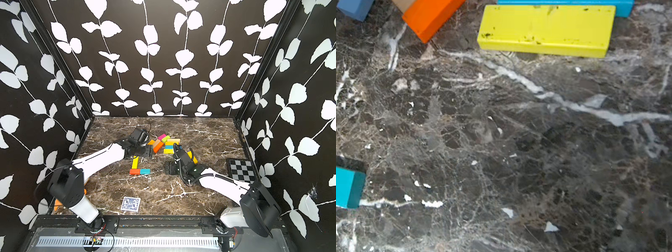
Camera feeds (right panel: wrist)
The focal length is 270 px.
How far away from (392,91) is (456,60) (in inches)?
2.52

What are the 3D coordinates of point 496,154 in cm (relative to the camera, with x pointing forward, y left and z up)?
(20.4, 0.7, -2.0)

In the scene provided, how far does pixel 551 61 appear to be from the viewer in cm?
21.3

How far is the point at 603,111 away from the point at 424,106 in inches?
5.24

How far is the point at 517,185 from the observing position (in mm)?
196

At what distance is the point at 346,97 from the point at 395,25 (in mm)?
81

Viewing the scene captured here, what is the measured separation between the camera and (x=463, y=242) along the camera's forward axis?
7.56 inches

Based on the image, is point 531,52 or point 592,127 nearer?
point 592,127

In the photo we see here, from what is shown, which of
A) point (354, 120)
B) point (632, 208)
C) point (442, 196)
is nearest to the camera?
point (632, 208)

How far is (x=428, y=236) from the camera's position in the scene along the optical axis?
0.646 ft

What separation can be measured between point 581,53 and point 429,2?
130mm

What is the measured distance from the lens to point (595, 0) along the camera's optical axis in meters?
0.20

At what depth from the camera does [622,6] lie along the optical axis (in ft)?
0.66

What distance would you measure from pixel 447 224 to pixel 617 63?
0.16 m

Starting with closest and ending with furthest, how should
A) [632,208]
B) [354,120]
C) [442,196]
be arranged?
[632,208] → [442,196] → [354,120]

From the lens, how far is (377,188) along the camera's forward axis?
0.698 ft

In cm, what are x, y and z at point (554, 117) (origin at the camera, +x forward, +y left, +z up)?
(20.3, -3.2, 0.5)

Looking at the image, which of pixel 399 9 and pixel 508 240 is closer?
pixel 508 240

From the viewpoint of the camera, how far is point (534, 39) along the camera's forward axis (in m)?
0.20

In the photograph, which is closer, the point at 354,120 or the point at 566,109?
the point at 566,109

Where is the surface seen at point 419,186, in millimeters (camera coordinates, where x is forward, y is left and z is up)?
(207, 68, -45)

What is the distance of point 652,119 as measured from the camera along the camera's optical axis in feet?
0.63

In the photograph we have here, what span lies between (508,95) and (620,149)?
80mm
